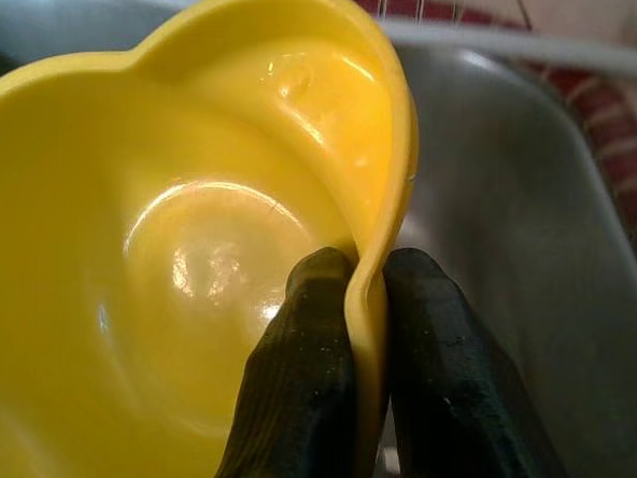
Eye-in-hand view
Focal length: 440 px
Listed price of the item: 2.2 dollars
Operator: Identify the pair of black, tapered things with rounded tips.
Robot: They are the fingers of the gripper.
Operator: What's the distance to the yellow plastic bowl at (177, 263) from the camera position? In inches, please.
Robot: roughly 4.8 inches
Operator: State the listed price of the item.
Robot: The listed price is 2.2 dollars.
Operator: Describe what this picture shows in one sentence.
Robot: Two dark gripper fingers pinch the rim of a glossy yellow bowl, with a grey metal basin or tray behind it and some red patterned material near the top and right edges.
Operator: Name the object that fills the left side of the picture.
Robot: a yellow bowl
